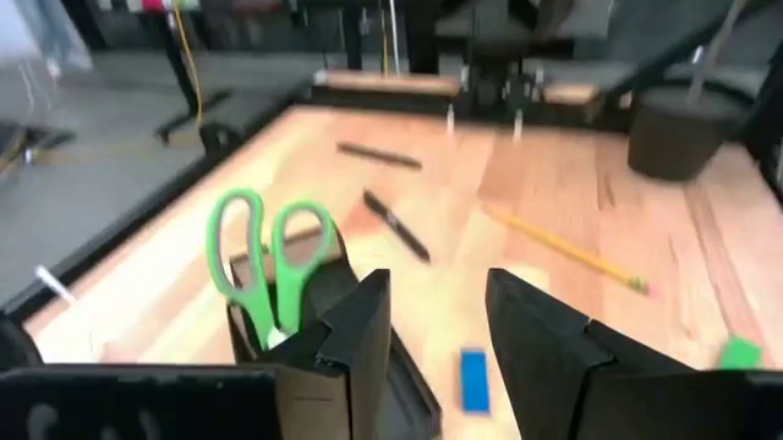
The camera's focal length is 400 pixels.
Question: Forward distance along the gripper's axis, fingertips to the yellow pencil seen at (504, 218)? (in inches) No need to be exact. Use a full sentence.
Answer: To be level with the yellow pencil seen at (504, 218), the gripper must still advance 13 inches.

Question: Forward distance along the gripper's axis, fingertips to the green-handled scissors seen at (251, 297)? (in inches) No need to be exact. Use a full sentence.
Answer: To be level with the green-handled scissors seen at (251, 297), the gripper must still advance 5 inches.

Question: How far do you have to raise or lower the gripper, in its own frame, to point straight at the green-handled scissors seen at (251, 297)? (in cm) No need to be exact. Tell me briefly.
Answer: Go 7 centimeters down.

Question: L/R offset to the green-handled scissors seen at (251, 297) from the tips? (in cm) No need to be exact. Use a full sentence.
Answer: Centering the tool tip on the green-handled scissors seen at (251, 297) calls for a sideways translation of 10 centimeters left.

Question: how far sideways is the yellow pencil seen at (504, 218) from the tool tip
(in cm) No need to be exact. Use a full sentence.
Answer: To be in line with the yellow pencil seen at (504, 218), the fingertips should slide 12 centimeters right.

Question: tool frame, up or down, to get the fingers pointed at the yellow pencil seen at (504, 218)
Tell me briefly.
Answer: The gripper should go down.

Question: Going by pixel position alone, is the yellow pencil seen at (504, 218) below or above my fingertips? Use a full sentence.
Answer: The yellow pencil seen at (504, 218) appears above the fingertips in the image.

